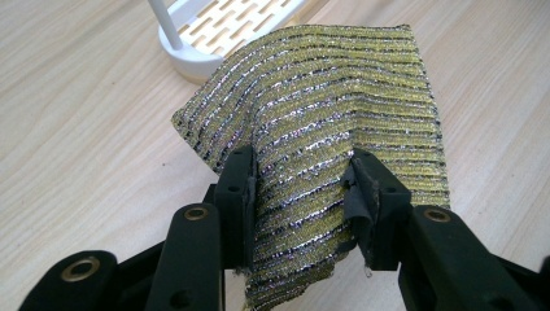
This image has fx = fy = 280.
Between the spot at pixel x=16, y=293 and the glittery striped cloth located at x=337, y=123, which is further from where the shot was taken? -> The spot at pixel x=16, y=293.
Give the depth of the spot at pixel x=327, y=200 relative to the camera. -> 8.9 centimeters.
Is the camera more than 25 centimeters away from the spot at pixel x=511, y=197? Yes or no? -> No.
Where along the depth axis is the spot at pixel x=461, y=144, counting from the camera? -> 18.5 centimeters.
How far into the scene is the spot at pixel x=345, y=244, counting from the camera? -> 8.9 centimeters.
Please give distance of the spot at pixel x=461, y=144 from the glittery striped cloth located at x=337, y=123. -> 13.4 centimeters.
